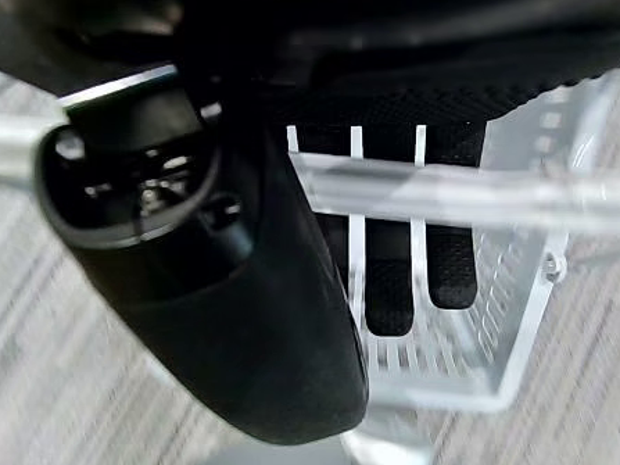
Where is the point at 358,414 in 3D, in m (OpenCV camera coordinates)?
(0.011, 0.042, 0.095)

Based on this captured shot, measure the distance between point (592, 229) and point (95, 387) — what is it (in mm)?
689

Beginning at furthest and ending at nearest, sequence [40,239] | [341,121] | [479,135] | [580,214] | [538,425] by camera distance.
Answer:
1. [40,239]
2. [538,425]
3. [580,214]
4. [479,135]
5. [341,121]

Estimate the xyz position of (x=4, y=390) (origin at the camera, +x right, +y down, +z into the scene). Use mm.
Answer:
(-441, 232, 656)

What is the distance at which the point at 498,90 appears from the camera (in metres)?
0.060

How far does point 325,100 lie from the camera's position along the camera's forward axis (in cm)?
6.6

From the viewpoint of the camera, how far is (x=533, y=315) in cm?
22.6

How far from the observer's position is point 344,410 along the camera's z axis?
3.47 inches

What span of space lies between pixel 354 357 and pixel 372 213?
41 millimetres

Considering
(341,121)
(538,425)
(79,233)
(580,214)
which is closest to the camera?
(79,233)

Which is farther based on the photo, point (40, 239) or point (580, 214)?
point (40, 239)

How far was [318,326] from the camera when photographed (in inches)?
2.83

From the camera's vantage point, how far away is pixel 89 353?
653mm

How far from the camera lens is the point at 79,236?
0.175ft

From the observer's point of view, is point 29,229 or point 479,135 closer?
point 479,135

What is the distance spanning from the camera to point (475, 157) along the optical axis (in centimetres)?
10.8

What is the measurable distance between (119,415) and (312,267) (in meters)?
0.670

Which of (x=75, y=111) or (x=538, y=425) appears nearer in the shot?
(x=75, y=111)

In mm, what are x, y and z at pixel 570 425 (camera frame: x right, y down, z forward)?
(365, 270, 536)

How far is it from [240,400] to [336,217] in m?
0.056

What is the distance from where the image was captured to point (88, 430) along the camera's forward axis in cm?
62.6

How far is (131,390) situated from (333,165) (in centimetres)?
63.5
